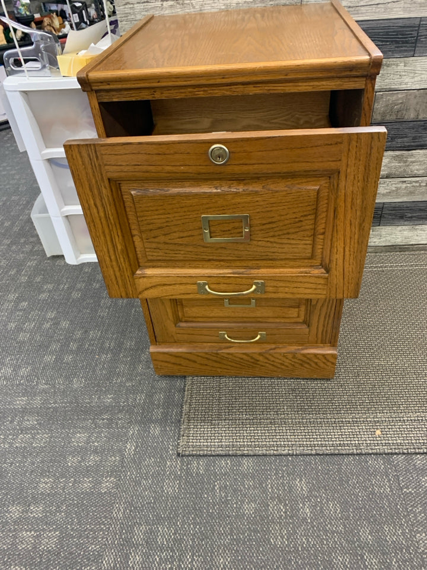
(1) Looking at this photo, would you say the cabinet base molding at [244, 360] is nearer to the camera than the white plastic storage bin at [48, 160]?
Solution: Yes
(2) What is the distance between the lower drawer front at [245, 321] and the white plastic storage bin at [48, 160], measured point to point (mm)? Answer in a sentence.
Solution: A string stretched from the lower drawer front at [245, 321] to the white plastic storage bin at [48, 160] would measure 732 mm.
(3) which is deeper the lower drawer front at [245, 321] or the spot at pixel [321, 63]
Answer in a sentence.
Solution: Of the lower drawer front at [245, 321] and the spot at pixel [321, 63], the one with the larger depth is the lower drawer front at [245, 321].
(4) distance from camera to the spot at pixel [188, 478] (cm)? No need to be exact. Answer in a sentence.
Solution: In this image, the depth of the spot at pixel [188, 478] is roughly 124 cm.
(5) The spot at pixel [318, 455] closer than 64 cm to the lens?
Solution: No
